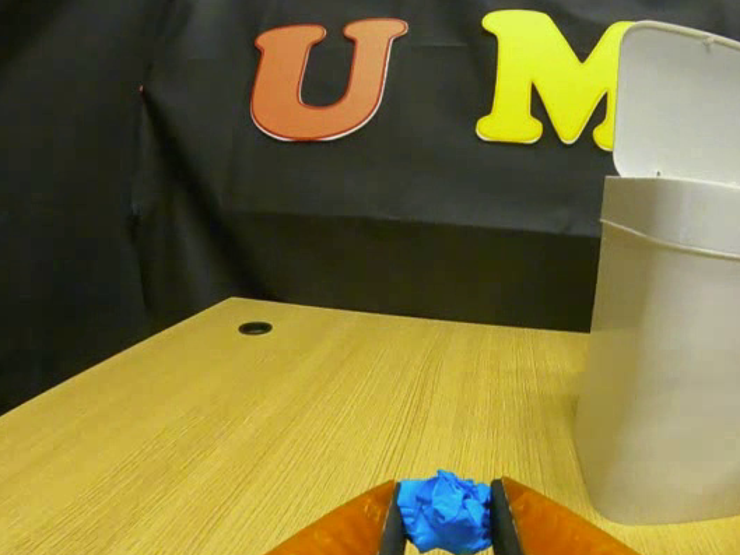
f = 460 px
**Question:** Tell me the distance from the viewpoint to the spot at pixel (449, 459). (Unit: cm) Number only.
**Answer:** 33.4

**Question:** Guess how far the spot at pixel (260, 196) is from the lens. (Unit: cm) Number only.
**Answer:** 75.0

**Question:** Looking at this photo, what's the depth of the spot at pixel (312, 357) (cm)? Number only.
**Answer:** 53.4

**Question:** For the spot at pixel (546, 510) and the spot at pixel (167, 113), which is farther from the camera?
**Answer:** spot at pixel (167, 113)

